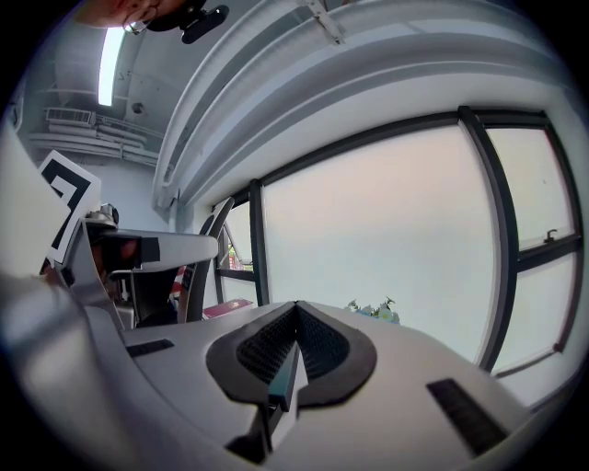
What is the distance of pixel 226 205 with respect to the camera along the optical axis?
0.163 meters

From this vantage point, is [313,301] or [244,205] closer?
[313,301]

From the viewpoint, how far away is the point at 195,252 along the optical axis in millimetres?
110

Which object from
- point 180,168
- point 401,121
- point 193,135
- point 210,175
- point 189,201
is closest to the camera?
point 401,121

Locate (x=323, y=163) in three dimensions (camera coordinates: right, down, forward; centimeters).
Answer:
(19.3, -51.2, 92.5)

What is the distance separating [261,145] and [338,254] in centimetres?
85.4

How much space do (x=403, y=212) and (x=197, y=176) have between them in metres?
1.964

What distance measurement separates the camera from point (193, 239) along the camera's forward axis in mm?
109

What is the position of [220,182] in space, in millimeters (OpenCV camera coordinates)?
(-710, -484, 1157)

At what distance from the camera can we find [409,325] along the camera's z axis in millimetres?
576

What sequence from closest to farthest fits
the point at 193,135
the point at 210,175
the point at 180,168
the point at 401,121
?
1. the point at 401,121
2. the point at 193,135
3. the point at 180,168
4. the point at 210,175

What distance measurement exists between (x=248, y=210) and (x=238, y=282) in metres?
0.817

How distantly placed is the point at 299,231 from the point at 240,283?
0.950 meters

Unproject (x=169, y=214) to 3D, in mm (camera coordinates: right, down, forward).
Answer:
(-2049, -317, 1774)

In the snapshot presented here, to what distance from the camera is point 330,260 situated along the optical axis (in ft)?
2.876

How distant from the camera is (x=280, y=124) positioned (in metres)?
0.722

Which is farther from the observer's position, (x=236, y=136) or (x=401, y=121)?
(x=236, y=136)

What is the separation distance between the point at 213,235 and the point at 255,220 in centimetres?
107.6

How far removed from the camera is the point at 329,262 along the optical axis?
34.58 inches

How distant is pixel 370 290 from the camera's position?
0.727 meters

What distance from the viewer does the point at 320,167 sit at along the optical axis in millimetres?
937

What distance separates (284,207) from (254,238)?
380 millimetres
